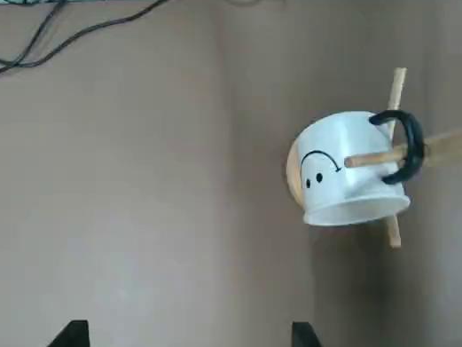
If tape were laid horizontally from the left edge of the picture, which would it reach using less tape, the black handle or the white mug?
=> the white mug
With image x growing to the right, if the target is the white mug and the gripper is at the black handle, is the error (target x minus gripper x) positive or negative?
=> negative
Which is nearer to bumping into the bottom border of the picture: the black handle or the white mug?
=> the white mug
